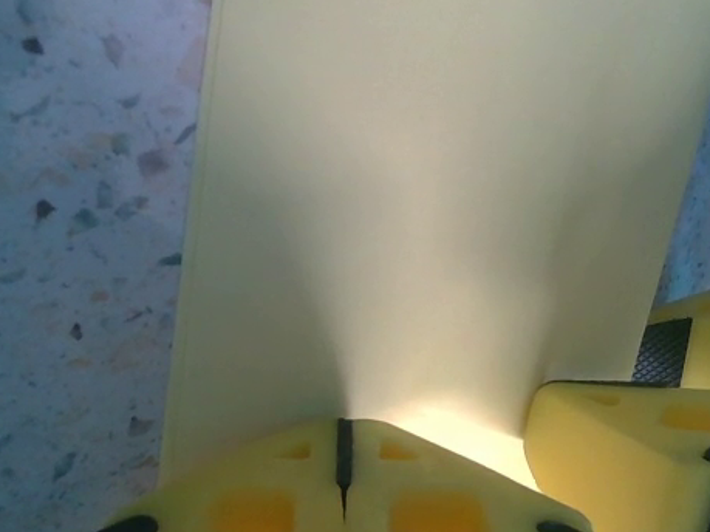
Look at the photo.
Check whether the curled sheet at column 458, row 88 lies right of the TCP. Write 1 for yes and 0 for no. 1
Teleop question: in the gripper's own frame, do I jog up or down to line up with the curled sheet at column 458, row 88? Up.
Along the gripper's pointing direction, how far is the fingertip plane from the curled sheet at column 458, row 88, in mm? 18mm.
